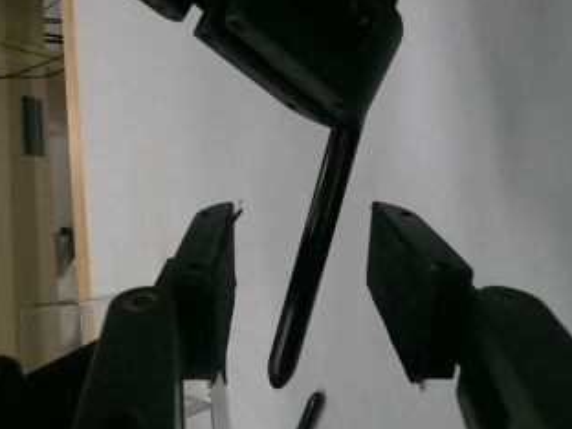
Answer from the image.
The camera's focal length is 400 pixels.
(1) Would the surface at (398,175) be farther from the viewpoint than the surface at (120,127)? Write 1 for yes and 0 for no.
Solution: 0
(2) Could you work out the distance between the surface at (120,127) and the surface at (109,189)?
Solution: about 6.3 centimeters
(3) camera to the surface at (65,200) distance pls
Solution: about 203.1 centimeters
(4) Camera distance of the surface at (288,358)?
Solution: about 10.3 centimeters
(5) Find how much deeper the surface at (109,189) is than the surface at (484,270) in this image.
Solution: about 22.5 centimeters
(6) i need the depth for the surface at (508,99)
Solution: about 15.5 centimeters
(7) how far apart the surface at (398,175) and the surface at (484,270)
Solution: about 5.4 centimeters
